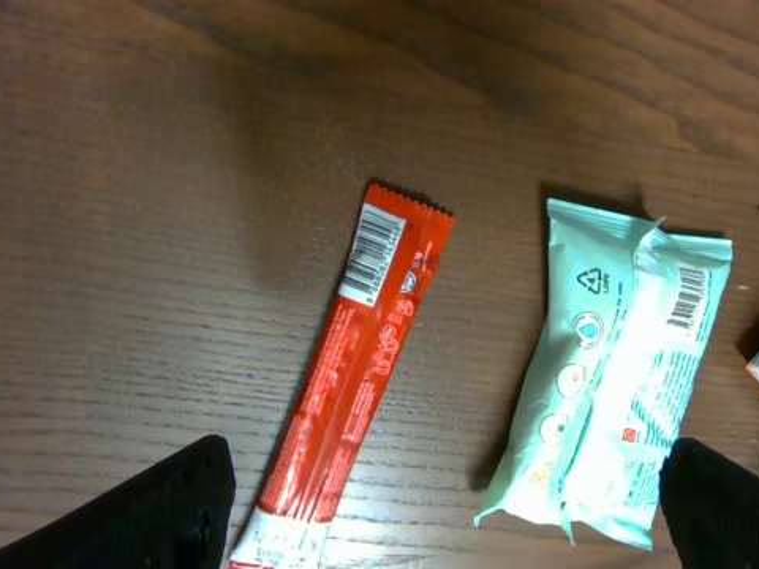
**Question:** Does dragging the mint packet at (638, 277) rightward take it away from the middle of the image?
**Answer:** yes

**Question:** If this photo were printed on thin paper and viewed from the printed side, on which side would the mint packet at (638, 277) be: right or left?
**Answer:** right

